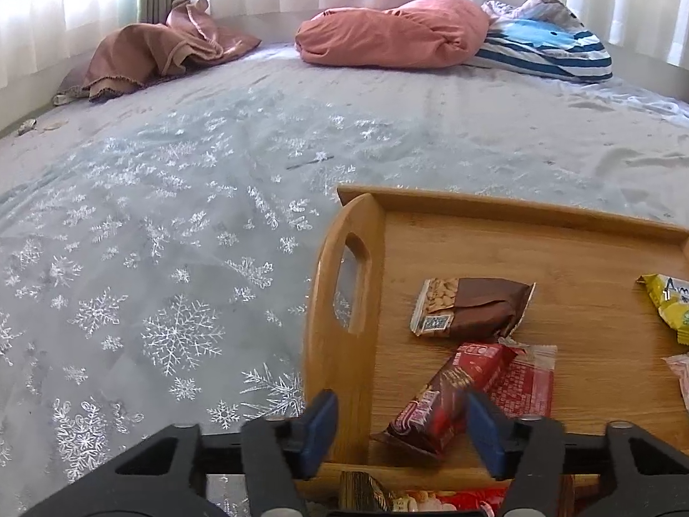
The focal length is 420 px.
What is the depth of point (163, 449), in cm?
8.0
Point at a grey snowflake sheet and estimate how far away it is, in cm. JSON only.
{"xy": [137, 285], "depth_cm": 25.3}
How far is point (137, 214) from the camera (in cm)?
32.3
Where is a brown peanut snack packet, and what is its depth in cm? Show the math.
Location: (468, 307)
Opposite edges: (415, 303), (523, 313)
Apparent span = √((523 - 415)² + (313 - 303)²) = 108 px
Real span ≈ 6.5 cm
Depth = focal length × real span / apparent span = 420 × 6.5 / 108 = 25.3 cm
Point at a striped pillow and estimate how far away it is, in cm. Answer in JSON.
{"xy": [517, 44], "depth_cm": 103.7}
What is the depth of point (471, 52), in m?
0.914
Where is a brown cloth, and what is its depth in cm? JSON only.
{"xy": [141, 54], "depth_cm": 81.4}
